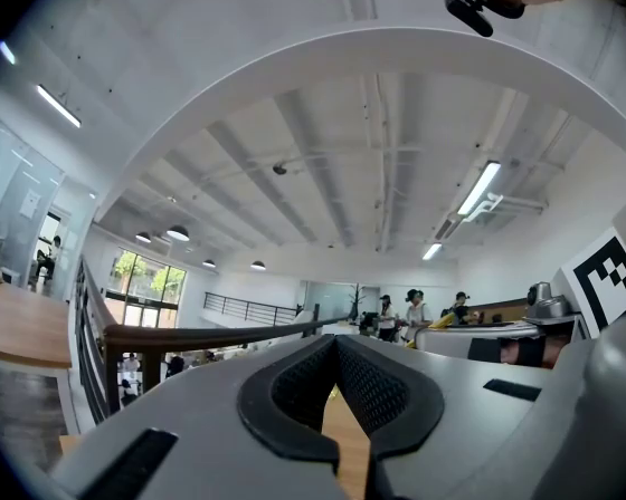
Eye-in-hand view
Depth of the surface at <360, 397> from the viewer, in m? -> roughly 0.068 m
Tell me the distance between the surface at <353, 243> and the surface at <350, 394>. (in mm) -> roughly 5944 mm
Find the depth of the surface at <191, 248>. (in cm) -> roughly 567.5 cm
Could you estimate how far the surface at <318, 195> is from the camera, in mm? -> roughly 3912 mm
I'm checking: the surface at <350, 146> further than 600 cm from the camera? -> no
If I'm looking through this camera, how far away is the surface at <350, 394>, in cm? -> roughly 7.7 cm
